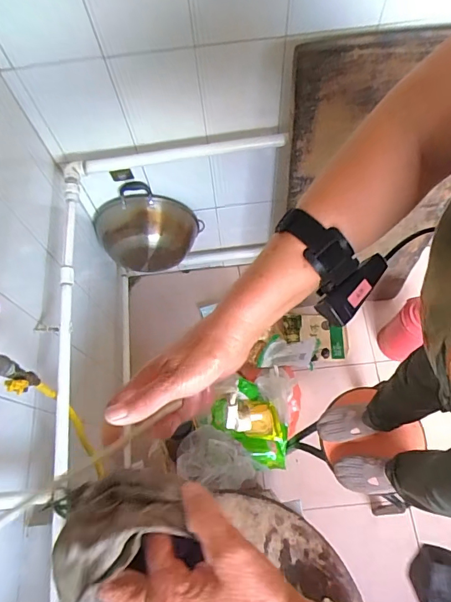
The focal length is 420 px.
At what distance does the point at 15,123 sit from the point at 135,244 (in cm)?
48.6

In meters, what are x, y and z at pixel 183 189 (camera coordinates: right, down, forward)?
(-0.140, -0.367, 1.387)

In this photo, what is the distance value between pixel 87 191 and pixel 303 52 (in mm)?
854

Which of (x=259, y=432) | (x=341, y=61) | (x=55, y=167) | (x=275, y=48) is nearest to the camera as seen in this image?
(x=341, y=61)

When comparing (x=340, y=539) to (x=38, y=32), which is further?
(x=340, y=539)

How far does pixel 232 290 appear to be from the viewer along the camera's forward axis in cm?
34.6

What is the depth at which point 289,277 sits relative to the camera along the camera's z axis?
0.338 metres

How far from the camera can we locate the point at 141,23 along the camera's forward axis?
2.883 ft

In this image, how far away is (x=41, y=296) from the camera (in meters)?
1.099

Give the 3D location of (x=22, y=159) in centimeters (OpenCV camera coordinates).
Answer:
(-56.3, -39.4, 116.8)

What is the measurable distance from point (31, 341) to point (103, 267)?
31.80 inches

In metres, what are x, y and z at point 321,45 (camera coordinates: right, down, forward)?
(0.202, -0.536, 0.882)

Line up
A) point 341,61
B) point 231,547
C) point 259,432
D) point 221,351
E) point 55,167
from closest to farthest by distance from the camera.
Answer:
point 231,547, point 221,351, point 341,61, point 55,167, point 259,432

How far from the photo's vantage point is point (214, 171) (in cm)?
134.2

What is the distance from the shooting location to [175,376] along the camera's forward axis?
323 millimetres

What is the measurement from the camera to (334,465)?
1.121 metres

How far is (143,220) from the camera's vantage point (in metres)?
1.336

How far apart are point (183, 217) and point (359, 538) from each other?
4.151ft

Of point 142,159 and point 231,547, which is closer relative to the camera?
point 231,547

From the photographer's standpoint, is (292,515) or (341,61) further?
(341,61)

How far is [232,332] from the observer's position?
33.7cm

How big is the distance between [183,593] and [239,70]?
107.5 centimetres

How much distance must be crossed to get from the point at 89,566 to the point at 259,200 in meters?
1.296
